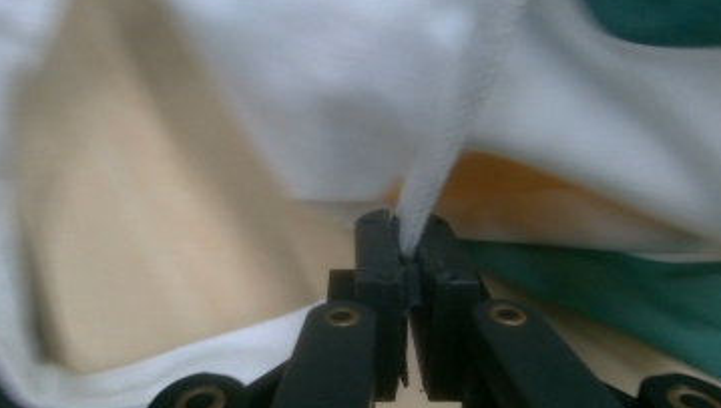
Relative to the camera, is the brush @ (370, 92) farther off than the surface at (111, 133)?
This photo doesn't show any brush.
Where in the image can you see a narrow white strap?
(434, 175)
